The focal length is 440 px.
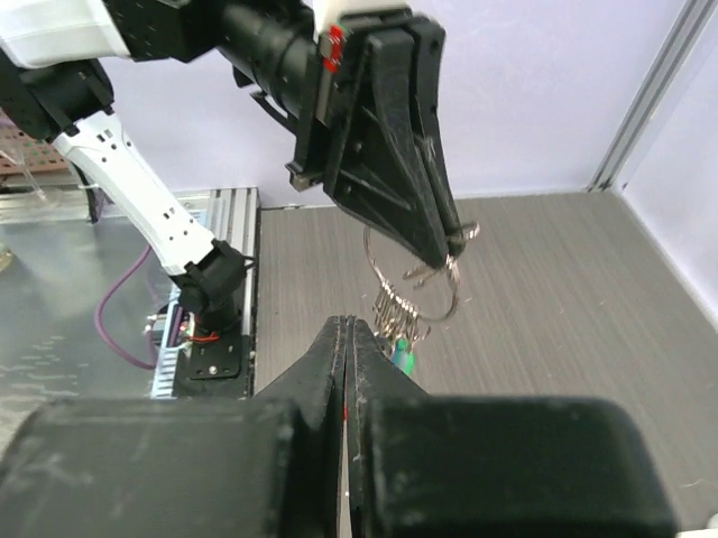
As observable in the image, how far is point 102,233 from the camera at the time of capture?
789mm

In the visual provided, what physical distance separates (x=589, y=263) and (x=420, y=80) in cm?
65.6

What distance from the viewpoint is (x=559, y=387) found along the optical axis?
1.989ft

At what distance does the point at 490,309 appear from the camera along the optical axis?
0.69 metres

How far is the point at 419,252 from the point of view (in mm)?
254

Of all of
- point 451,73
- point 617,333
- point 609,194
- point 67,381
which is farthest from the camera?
point 609,194

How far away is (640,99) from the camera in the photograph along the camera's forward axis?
78.6 centimetres

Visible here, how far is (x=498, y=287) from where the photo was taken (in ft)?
2.36

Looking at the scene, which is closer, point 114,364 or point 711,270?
point 114,364

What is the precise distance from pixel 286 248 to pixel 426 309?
26.7cm

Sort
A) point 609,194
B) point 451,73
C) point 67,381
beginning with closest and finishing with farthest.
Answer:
point 67,381 < point 451,73 < point 609,194

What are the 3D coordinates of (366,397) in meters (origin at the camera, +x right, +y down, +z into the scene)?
(0.002, 0.022, 0.079)

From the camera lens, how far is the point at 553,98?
78.0cm

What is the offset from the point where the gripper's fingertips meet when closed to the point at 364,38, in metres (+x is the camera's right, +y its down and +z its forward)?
(0.007, -0.126, 0.052)

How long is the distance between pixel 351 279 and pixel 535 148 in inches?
18.17

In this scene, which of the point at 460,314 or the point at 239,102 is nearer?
the point at 460,314

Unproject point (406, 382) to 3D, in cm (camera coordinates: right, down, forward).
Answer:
(1.1, 2.2, 8.9)

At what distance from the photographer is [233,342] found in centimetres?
63.6

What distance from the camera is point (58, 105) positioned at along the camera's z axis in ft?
1.40

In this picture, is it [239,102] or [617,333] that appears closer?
[617,333]

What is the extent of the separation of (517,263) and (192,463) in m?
0.78

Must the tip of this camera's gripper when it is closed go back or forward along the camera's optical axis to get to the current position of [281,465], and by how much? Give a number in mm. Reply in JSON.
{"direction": "back", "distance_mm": 110}

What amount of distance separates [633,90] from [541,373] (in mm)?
552

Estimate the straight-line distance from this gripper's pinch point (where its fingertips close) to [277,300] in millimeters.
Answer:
562

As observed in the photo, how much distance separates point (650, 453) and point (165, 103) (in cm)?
87.5

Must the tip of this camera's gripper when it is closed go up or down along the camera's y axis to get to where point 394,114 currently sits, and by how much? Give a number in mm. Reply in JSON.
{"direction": "up", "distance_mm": 97}

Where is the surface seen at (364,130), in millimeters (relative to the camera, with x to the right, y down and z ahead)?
(6, -77, 237)
